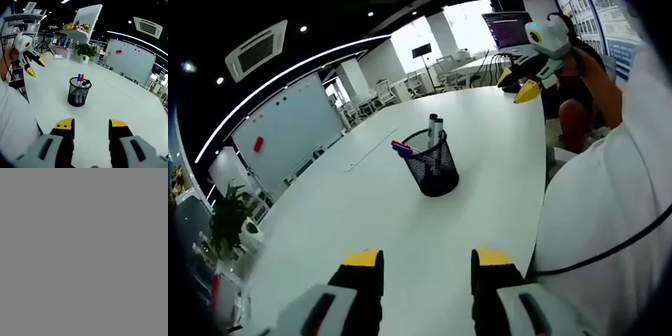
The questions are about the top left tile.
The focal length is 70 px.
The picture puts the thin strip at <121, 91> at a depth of 54 cm.
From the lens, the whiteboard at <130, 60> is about 109 cm away.
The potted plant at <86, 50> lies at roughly 95 cm from the camera.
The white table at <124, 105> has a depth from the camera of 38 cm.
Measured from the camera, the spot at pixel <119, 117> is 29 cm away.
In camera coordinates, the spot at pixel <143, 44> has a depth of 289 cm.
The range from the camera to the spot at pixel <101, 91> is 47 cm.
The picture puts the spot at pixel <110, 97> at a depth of 43 cm.
